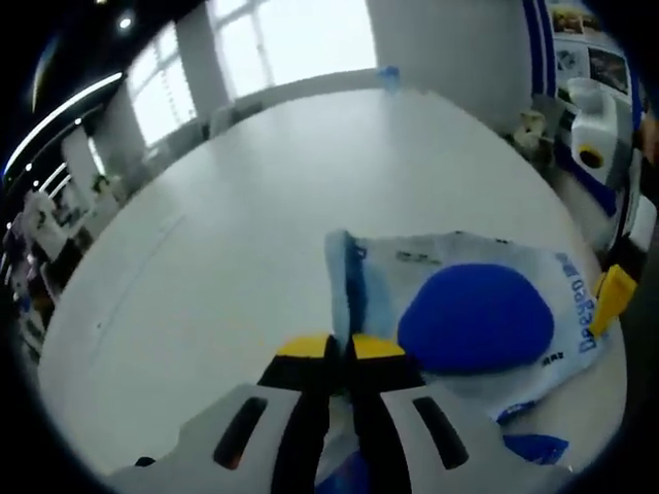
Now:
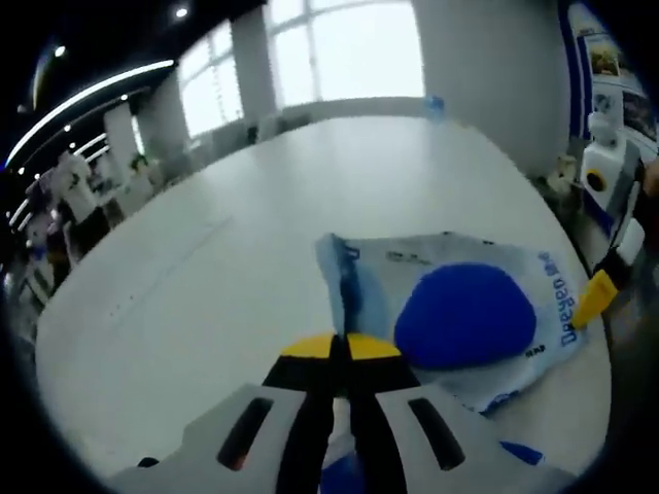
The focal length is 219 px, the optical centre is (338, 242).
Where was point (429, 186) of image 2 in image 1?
[388, 151]
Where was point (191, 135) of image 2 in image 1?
[147, 144]
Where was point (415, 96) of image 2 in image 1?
[368, 68]
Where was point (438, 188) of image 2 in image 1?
[397, 152]
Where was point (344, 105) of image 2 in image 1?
[296, 87]
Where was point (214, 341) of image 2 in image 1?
[172, 362]
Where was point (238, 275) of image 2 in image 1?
[187, 283]
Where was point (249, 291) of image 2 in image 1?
[198, 300]
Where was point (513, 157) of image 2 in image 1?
[476, 118]
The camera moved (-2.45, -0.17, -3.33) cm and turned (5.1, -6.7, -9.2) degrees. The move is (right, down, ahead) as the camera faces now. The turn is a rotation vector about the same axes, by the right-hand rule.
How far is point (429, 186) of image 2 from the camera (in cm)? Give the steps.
In image 1: (388, 151)
Lens distortion: too large to triangulate
Depth: about 36.3 cm
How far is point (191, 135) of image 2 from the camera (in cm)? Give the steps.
In image 1: (147, 144)
Lens distortion: too large to triangulate
Depth: about 318.2 cm
